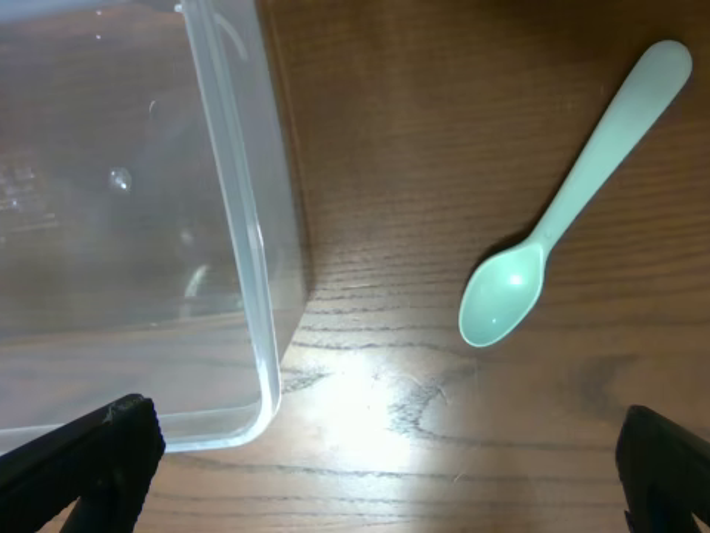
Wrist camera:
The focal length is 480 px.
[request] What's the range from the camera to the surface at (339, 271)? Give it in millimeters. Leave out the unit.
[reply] 247
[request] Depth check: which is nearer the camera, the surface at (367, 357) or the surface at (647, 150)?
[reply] surface at (647, 150)
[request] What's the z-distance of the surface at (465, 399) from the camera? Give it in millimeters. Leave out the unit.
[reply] 255
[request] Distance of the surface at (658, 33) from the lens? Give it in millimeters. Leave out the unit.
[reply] 200
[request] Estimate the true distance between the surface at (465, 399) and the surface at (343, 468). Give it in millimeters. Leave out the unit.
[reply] 82
